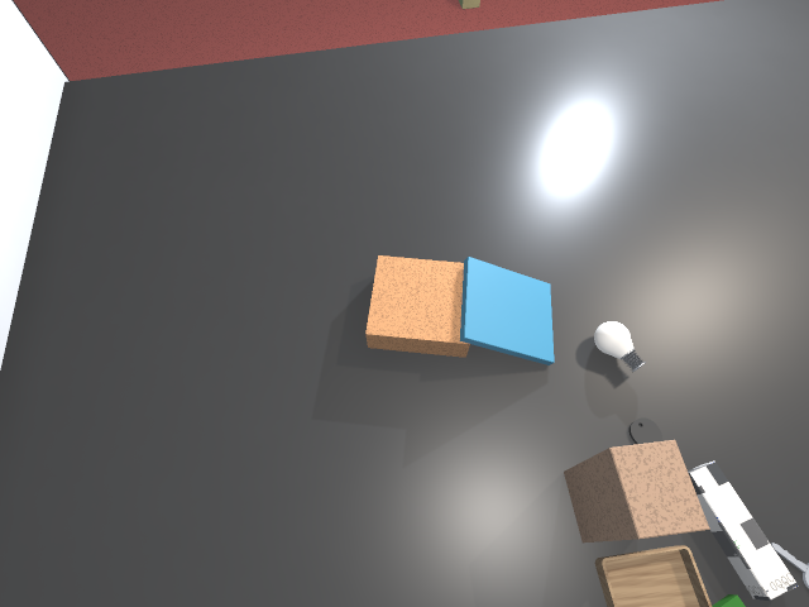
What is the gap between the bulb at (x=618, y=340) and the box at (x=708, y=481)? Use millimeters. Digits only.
96
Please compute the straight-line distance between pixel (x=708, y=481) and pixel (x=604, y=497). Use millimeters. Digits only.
127
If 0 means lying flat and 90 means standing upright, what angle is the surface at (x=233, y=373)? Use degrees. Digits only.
0
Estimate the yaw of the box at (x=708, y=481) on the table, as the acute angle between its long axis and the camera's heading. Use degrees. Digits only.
21
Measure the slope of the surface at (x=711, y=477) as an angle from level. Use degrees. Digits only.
0
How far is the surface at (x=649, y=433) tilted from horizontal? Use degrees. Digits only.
1
